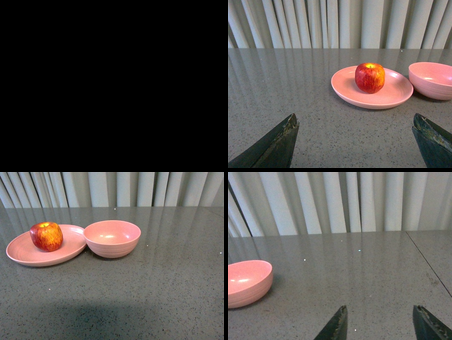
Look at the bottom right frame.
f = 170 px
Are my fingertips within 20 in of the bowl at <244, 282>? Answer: yes
